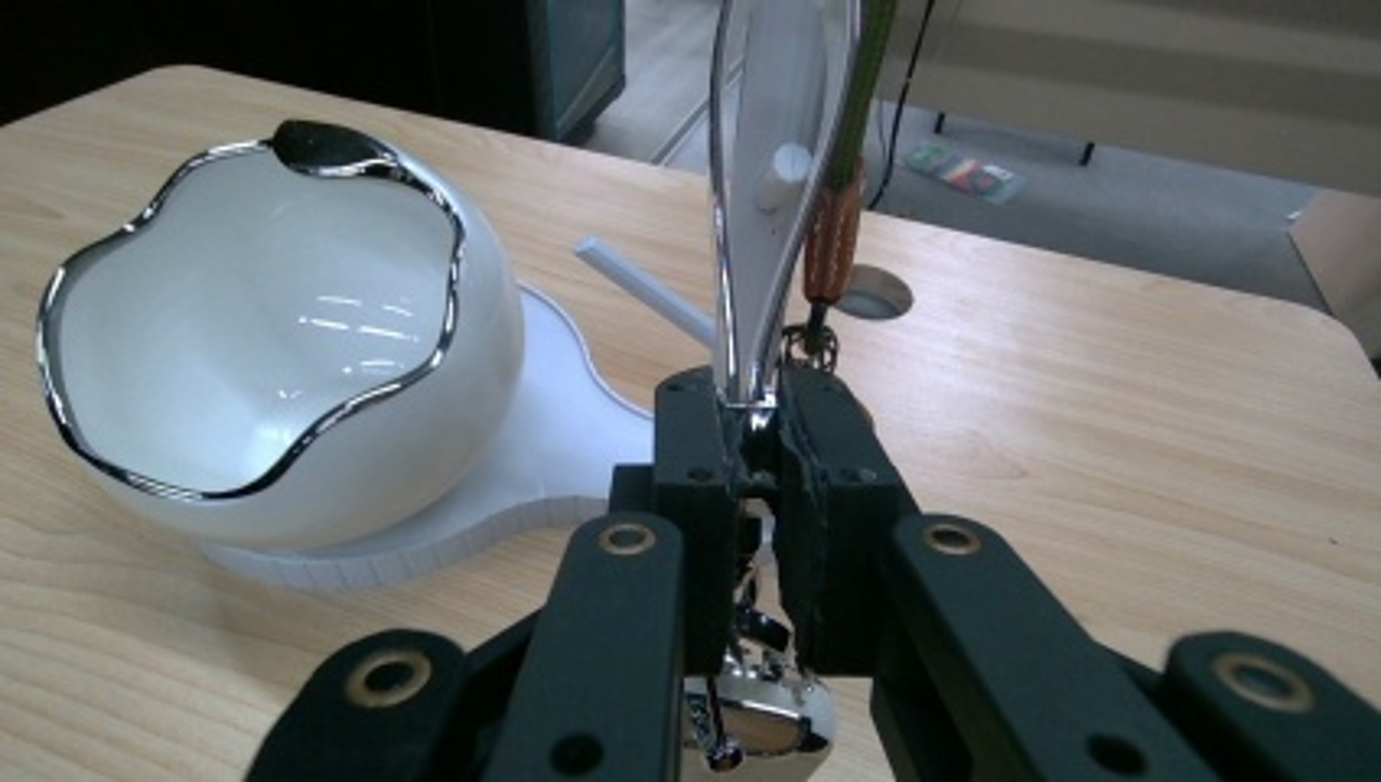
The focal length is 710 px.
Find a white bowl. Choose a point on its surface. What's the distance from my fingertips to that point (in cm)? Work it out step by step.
Where the fingertips would meet: pixel (744, 431), depth ≈ 11.2 cm
White bowl: pixel (281, 330), depth ≈ 25.8 cm
Forward = object depth − fingertip depth = 25.8 − 11.2 = 14.6 cm
Right of the fingertips ≈ -15.8 cm
Down from the fingertips ≈ -2.8 cm
Distance = √(forward² + right² + down²) = √(14.6² + (-15.8)² + (-2.8)²) = 21.7 cm
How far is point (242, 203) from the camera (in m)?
0.237
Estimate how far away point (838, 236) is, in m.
0.178
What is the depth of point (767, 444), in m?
0.099
